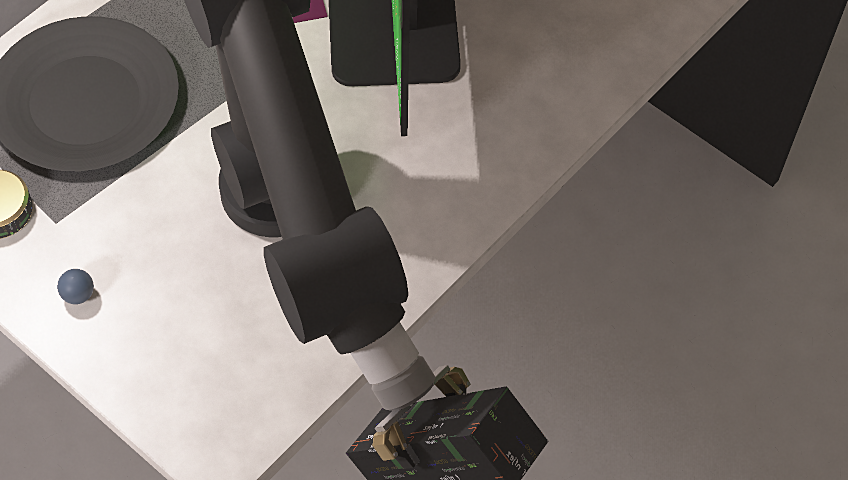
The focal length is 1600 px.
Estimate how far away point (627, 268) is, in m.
3.015
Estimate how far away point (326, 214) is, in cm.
158.3
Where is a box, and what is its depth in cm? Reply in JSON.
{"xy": [458, 439], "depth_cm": 155.4}
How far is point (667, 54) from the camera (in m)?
2.123
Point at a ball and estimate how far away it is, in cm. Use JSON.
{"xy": [75, 286], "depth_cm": 188.1}
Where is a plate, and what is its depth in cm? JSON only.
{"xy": [85, 93], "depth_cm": 206.7}
